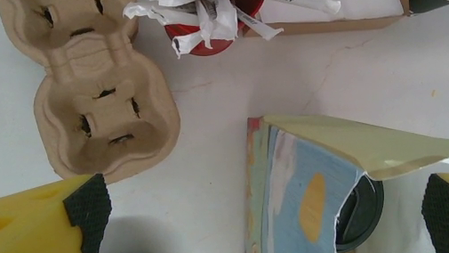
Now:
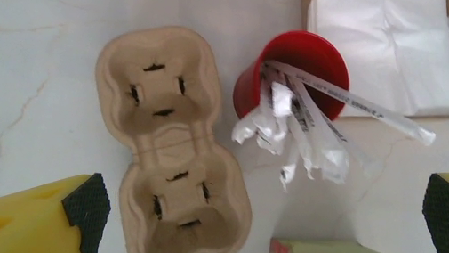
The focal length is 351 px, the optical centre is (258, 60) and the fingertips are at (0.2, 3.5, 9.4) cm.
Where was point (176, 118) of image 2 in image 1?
[92, 33]
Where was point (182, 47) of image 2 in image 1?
out of view
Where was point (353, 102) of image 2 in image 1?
out of view
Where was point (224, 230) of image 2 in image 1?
[155, 137]
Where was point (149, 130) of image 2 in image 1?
[62, 44]
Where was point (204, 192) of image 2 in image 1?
[133, 107]
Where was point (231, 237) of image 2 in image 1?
[161, 141]
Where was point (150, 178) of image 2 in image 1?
[74, 97]
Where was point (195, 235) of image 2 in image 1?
[124, 145]
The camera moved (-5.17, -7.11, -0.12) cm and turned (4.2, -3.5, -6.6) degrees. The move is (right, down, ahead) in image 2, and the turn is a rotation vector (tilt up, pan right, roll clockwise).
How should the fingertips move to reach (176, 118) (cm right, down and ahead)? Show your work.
In image 1: (92, 33)
Lens distortion: small
Without the rotation = (92, 33) rotated by (-4.2, 3.5, 6.6) degrees = (121, 42)
Shift in y = 42 - 118 = -76 px
Pixels from centre = 42 - 60 = -18 px
Depth = (focal length * move down - pixels from centre * move ahead) / shift = (351 * (-7.11) - (-18) * (-0.12)) / (-76) = (-2495.61 - 2.16) / (-76) = -2497.77 / (-76) = 32.9 cm
Right of the camera = (x - centre x) * depth / focal length = (176 - 258) * 32.9 / 351 = -7.7 cm
Down from the camera = (y - centre y) * depth / focal length = (118 - 60) * 32.9 / 351 = 5.4 cm
Offset = (right, down, depth) - fingertips = (-7.7, 5.4, 32.9) - (0.2, 3.5, 9.4) = (-7.9, 1.9, 23.5) cm
Between the fingers? no
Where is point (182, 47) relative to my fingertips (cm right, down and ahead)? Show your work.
In image 1: out of view, so can't triangulate
Depth by eye ~ 33.8 cm
Right of the camera = (x - centre x) * depth / focal length = (182 - 258) * 33.8 / 351 = -7.3 cm
Down from the camera = (y - centre y) * depth / focal length = (47 - 60) * 33.8 / 351 = -1.3 cm
Offset = (right, down, depth) - fingertips = (-7.3, -1.3, 33.8) - (0.2, 3.5, 9.4) = (-7.5, -4.8, 24.4) cm
Between the fingers? no
